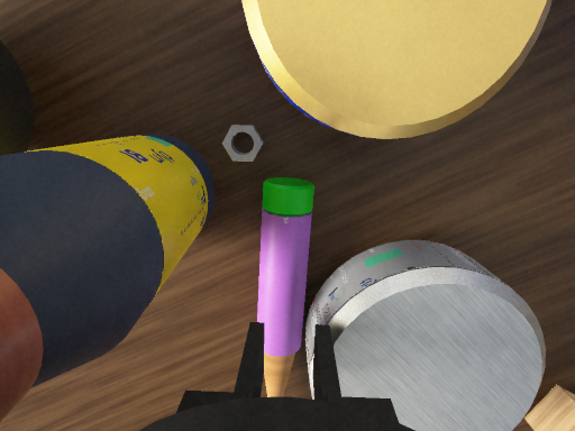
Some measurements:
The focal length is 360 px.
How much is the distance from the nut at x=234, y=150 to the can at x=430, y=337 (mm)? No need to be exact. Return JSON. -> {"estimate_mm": 94}
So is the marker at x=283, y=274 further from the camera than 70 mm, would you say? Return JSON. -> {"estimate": true}
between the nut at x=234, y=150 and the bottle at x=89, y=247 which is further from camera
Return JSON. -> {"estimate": "nut"}
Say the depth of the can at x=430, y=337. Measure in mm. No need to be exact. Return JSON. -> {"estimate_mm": 122}
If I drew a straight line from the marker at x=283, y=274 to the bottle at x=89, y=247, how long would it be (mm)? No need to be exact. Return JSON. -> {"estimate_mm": 81}
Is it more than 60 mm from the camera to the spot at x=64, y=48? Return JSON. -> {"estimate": true}
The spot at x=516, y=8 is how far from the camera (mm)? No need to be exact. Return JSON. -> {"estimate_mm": 95}
